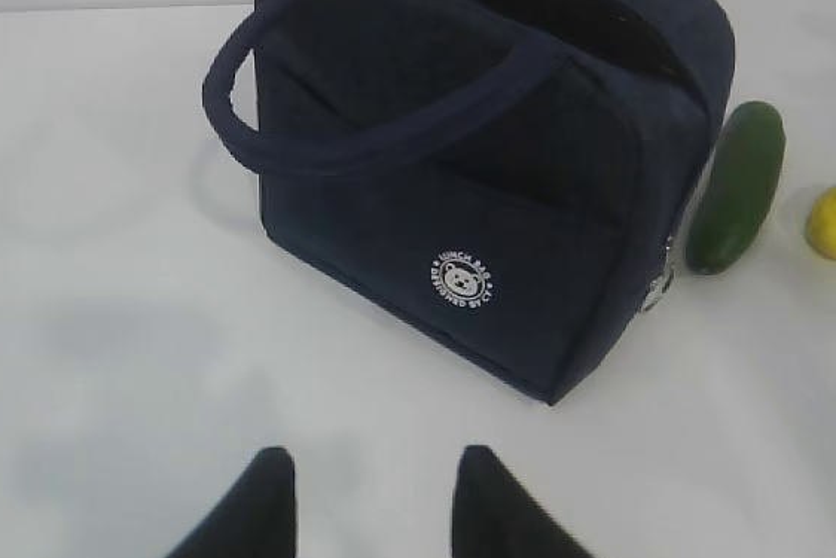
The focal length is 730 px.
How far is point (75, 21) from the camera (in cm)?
61.0
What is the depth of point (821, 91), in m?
0.56
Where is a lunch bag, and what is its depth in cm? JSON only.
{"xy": [494, 168], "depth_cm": 30.7}
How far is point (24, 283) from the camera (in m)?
0.44
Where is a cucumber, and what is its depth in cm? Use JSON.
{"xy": [735, 182], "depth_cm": 43.7}
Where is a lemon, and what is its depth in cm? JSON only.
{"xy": [821, 220], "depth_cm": 44.5}
